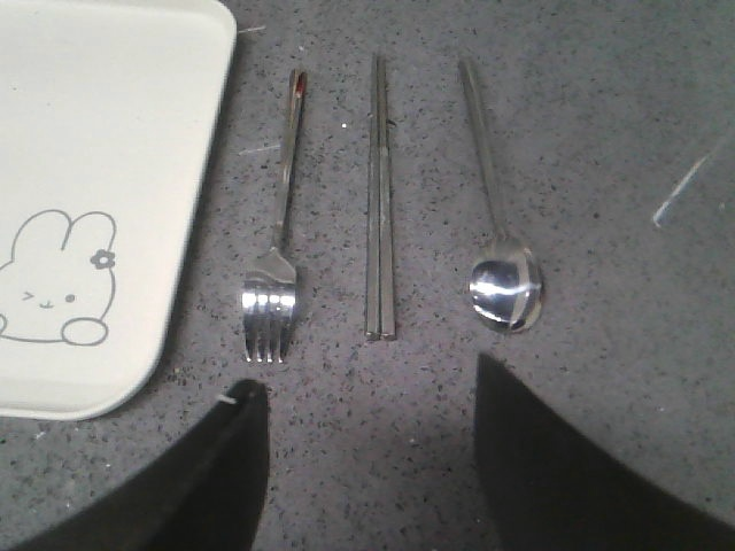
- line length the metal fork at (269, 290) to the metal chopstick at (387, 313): 5.7 centimeters.
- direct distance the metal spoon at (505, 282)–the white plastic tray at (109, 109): 23.9 centimeters.
